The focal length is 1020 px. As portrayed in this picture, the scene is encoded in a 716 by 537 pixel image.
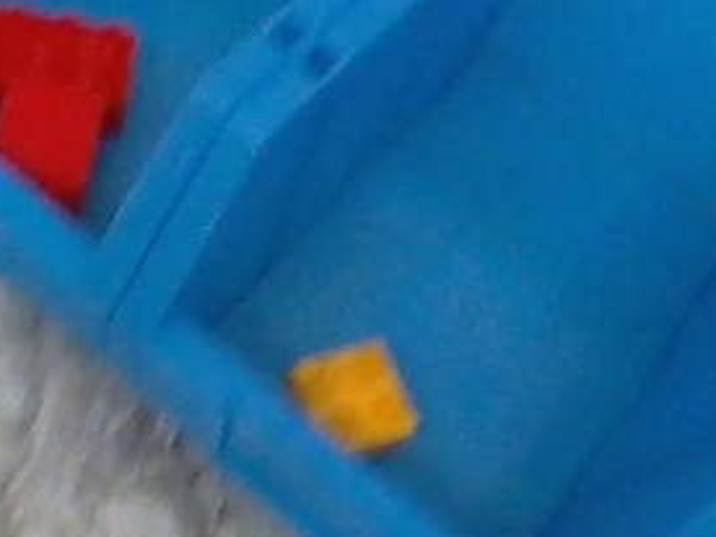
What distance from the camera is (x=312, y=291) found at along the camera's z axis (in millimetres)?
355

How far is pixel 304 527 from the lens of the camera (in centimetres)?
28.8

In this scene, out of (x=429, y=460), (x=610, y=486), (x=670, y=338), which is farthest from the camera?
(x=670, y=338)

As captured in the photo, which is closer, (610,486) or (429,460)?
(610,486)

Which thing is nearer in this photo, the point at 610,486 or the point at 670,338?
the point at 610,486

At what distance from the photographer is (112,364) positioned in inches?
12.71

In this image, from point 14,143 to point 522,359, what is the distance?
0.188 m

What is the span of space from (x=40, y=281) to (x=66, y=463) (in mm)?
59

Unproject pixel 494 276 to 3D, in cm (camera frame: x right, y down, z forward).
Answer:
(4.9, 0.4, 38.3)

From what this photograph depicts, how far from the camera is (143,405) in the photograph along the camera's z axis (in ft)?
1.045

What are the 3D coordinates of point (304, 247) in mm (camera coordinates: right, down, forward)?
(-20, -7, 363)

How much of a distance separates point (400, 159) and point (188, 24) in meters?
0.097

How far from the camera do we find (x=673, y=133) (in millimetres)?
412

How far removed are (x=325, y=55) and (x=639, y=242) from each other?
19.4 cm

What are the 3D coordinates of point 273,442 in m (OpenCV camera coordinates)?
(-0.023, 0.047, 0.269)

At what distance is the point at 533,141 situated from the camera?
42.0 centimetres

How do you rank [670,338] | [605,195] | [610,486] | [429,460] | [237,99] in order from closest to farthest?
[237,99]
[610,486]
[429,460]
[670,338]
[605,195]

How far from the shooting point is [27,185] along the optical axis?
0.310 m

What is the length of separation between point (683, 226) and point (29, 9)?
26.5 centimetres

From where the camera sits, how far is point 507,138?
16.39 inches

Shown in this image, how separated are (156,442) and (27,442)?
0.133 ft

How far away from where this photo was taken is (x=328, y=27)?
267mm

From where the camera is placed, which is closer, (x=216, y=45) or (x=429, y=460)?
(x=429, y=460)
